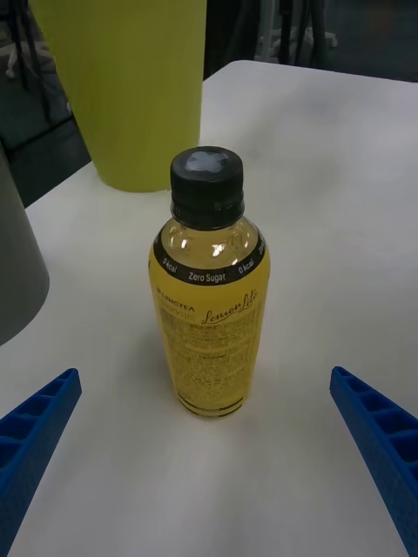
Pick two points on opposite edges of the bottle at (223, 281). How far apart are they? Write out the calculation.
Actual size ≈ 5.8 cm
Edges: (150, 281), (267, 281)
Size in pixels = 267 - 150 = 117 px
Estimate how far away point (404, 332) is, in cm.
32.2
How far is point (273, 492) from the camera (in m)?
0.238
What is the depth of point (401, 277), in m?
0.368
